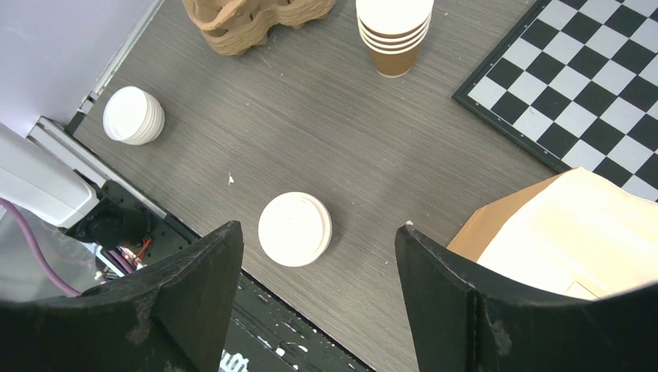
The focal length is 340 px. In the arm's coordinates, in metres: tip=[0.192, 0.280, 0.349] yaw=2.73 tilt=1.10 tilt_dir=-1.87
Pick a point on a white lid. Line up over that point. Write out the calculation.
White lid: at (296, 220)
Where the gripper would land: (371, 252)
Offset right in the picture ≈ -0.080 m
Offset up in the picture ≈ 0.035 m
Picture right, in the arm's axes = (cos(yaw), sin(yaw)) = (cos(2.73), sin(2.73)) = (-0.916, 0.400)
Picture up, in the arm's axes = (-sin(yaw), cos(yaw)) = (-0.400, -0.916)
Move = offset right × picture right + offset up × picture up = -0.080 × (-0.916, 0.400) + 0.035 × (-0.400, -0.916) = (0.059, -0.064) m
Target = tip + move = (0.192, 0.280) + (0.059, -0.064) = (0.251, 0.216) m
Length of the move = √(0.059² + (-0.064)²) = 0.087 m
Lined up before moving (within 0.02 m)? 0.087 ≥ 0.02, so no
